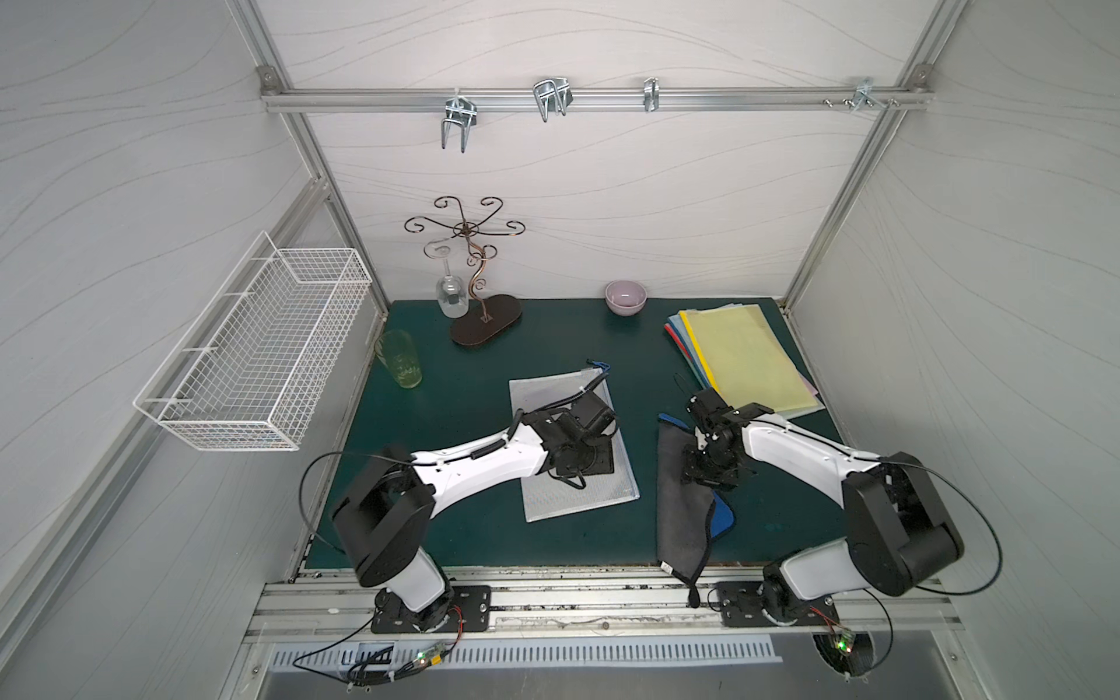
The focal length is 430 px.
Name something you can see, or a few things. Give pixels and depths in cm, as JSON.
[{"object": "green plastic cup", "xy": [396, 351], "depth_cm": 100.9}, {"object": "dark oval stand base", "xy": [487, 320], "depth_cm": 118.5}, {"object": "lilac ceramic bowl", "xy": [623, 298], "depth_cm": 121.4}, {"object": "white vent strip", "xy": [726, 649], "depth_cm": 71.7}, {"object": "hanging wine glass", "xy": [451, 301], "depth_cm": 99.5}]
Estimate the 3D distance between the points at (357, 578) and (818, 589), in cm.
59.5
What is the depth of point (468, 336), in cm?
113.5
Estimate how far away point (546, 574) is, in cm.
81.1
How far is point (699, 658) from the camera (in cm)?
70.9
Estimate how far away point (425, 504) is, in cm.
43.0
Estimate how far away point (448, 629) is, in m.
0.725
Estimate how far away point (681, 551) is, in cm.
80.9
